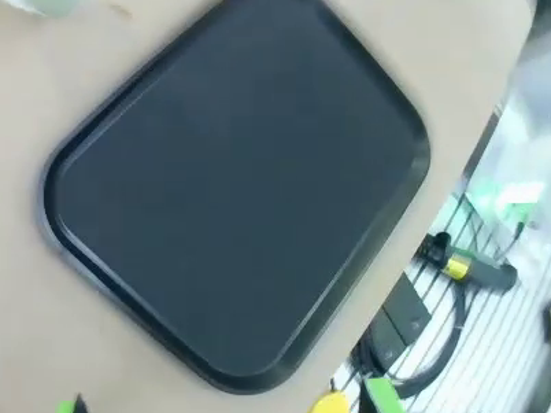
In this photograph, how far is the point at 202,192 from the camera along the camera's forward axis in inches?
15.55

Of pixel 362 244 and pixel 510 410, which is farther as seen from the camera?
pixel 510 410

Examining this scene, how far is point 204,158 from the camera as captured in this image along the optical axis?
39.9 centimetres

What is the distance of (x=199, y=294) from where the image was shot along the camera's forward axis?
38.3 centimetres

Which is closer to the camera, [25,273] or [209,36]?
[25,273]

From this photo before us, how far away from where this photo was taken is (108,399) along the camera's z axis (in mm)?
343

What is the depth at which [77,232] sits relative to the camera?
1.131 ft

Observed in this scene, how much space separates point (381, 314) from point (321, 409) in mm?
147

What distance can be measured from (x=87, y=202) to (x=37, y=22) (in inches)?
6.03

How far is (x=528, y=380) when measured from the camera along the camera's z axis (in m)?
0.810

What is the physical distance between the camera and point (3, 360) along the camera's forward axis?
0.310 m

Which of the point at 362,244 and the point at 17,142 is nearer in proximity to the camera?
the point at 17,142

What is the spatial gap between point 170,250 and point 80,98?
0.139 meters

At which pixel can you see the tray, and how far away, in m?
(237, 177), 0.411 m

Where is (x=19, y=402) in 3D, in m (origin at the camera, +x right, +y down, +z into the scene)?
(-0.186, 0.144, 0.311)

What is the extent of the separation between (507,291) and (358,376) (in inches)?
11.46

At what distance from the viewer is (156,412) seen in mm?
360

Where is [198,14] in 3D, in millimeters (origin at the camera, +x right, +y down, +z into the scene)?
(-65, -169, 411)
